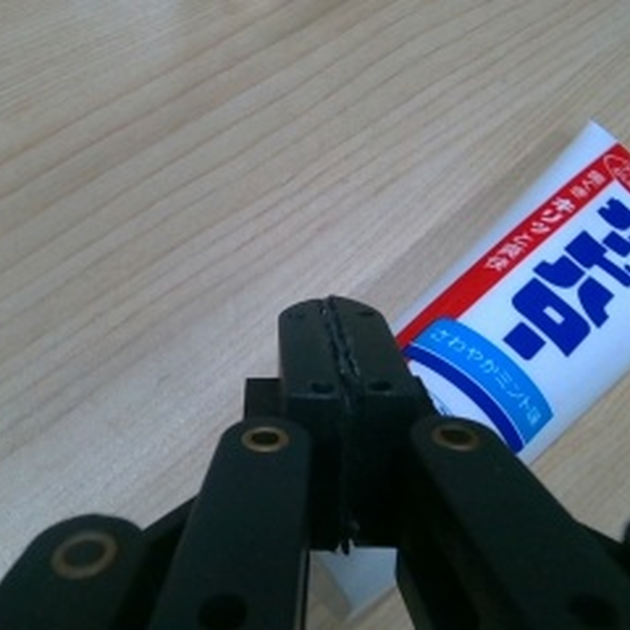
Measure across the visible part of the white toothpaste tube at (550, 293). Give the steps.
Real size ≈ 4.8 cm
Endpoints: (490, 235), (628, 368)
Apparent size = √((628 - 490)² + (368 - 235)²) = 192 px
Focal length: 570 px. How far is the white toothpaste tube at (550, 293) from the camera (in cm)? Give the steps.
Distance from the camera = focal length × real size / apparent size = 570 × 4.8 / 192 = 14.2 cm
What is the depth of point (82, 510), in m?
0.134
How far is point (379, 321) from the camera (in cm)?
9.8
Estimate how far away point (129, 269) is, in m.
0.158
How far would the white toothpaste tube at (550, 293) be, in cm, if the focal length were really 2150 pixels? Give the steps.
Distance from the camera = focal length × real size / apparent size = 2150 × 4.8 / 192 = 53.8 cm
